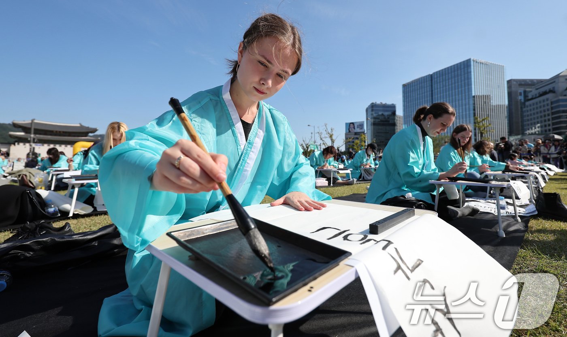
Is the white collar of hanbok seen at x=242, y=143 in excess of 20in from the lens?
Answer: yes
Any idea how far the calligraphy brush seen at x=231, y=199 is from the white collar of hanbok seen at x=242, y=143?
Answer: 22in
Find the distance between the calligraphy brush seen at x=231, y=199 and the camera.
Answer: 21in
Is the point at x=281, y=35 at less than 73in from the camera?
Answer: yes
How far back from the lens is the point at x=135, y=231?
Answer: 28in
